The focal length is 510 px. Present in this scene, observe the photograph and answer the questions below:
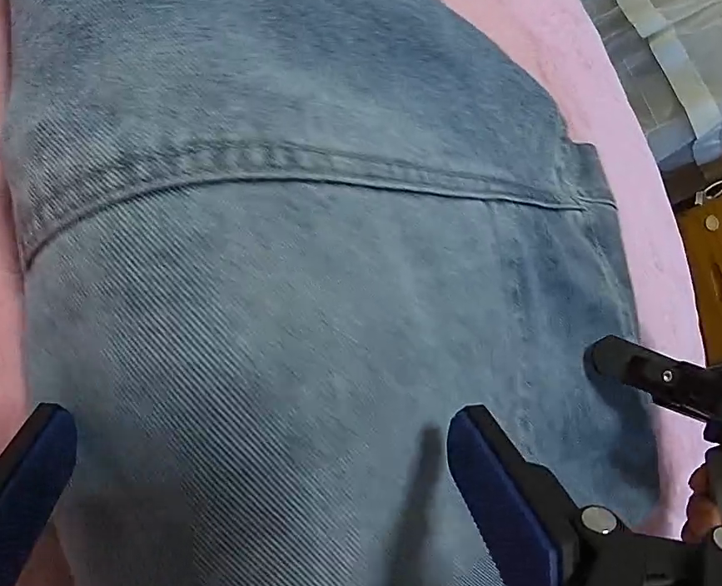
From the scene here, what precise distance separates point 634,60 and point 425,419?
1.119 metres

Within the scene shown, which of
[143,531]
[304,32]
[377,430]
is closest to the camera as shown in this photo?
[143,531]

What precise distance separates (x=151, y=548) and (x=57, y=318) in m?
0.058

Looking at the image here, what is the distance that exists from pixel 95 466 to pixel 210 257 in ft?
0.182

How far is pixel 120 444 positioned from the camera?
0.330 ft

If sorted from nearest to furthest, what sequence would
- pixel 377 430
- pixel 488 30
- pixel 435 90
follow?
pixel 377 430, pixel 435 90, pixel 488 30

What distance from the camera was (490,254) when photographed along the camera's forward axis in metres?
0.198

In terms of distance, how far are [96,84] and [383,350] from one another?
0.341ft

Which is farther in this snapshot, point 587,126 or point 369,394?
point 587,126

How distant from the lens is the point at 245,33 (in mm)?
140

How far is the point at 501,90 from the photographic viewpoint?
23.6 centimetres

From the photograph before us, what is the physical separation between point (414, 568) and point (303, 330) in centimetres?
7.2

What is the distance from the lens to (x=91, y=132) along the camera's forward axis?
0.108 m

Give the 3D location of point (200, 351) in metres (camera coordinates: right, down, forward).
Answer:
(-0.034, 0.013, 0.105)

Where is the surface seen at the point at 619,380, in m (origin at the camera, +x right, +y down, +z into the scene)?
(0.138, 0.046, 0.244)

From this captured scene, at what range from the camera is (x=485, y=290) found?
0.623ft

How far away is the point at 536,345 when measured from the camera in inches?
8.48

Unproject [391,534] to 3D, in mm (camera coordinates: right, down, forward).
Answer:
(10, 62, 122)

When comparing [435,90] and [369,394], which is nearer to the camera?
[369,394]

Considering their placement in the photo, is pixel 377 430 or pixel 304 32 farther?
pixel 304 32

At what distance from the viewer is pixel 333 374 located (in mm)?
122

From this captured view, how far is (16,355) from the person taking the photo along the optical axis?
0.116 metres

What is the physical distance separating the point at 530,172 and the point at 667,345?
0.284 meters
